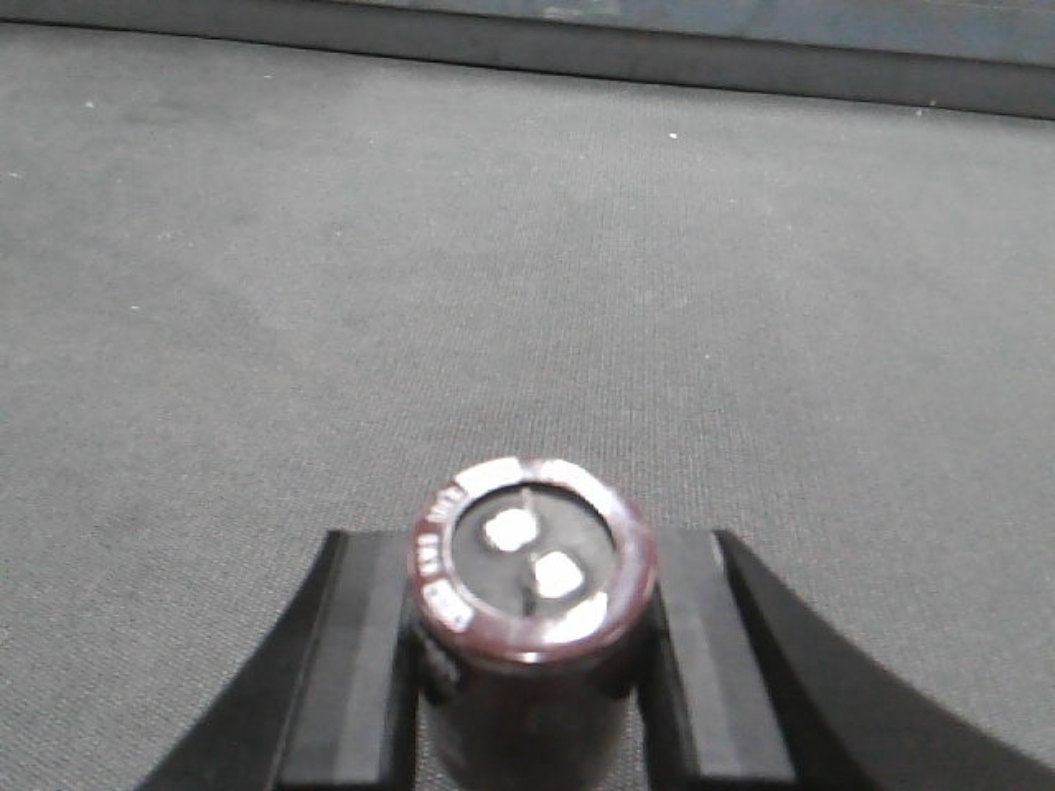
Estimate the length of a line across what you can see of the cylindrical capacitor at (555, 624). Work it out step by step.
Physical size ≈ 2.5 cm
Opposite edges: (417, 624), (643, 624)
Size in the image = 643 − 417 = 226 px
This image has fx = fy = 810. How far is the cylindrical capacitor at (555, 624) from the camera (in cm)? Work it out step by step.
Distance = focal length × physical size / size in the image = 810 × 2.5 / 226 = 9.0 cm
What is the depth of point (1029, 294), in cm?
46.5
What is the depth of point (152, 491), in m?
0.29
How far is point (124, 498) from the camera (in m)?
0.29
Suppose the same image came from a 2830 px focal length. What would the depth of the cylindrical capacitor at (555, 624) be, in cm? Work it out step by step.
Distance = focal length × physical size / size in the image = 2830 × 2.5 / 226 = 31.3 cm
